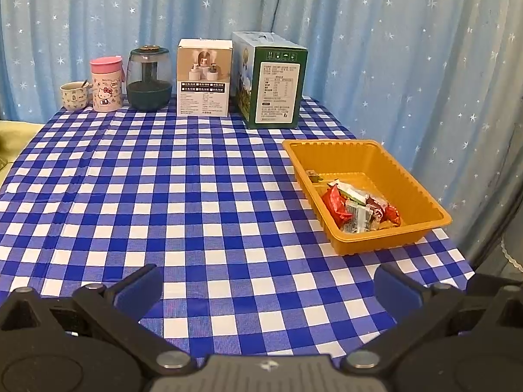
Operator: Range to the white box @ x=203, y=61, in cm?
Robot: I'd say 74.0 cm.
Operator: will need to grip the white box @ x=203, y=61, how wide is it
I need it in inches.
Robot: That'd be about 5.3 in.
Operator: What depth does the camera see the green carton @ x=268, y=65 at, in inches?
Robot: Roughly 27.5 in from the viewpoint.
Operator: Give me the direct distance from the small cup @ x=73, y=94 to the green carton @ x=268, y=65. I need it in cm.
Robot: Straight line: 53.8 cm.
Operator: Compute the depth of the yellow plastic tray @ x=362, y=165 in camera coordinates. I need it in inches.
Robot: Looks like 26.2 in.
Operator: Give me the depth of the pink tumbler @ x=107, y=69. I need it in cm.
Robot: About 73.8 cm from the camera.
